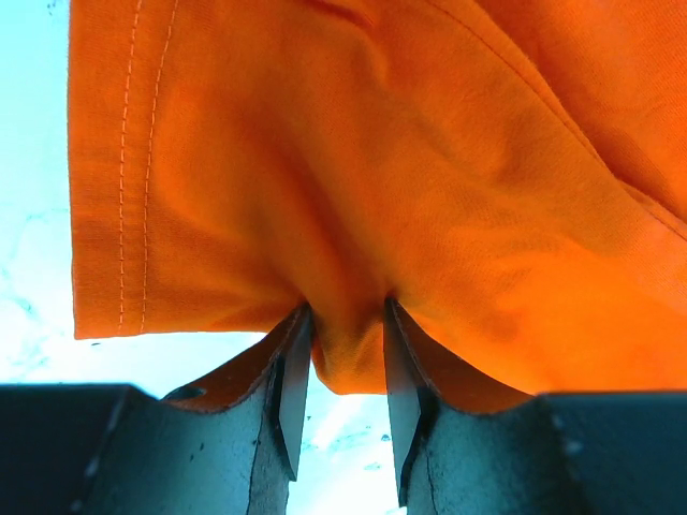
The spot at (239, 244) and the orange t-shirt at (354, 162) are 1.7 inches apart.
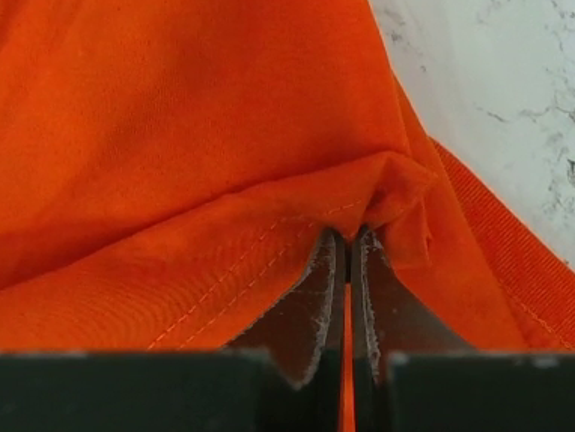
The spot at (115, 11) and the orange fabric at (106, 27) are 0.2 inches apart.
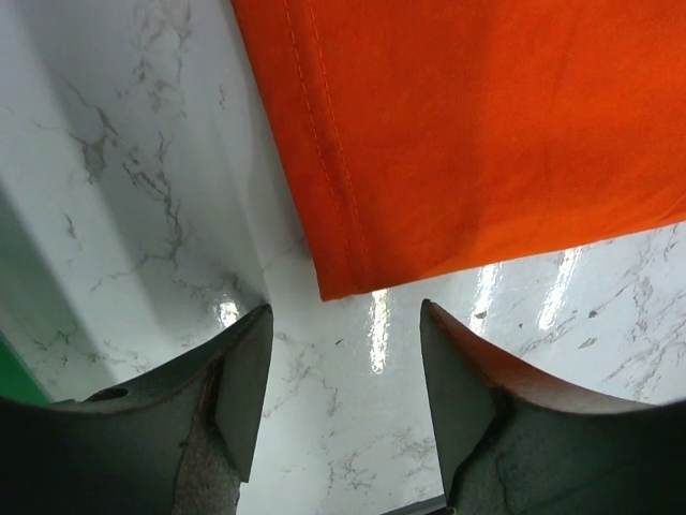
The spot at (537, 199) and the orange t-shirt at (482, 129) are 1.2 inches apart.
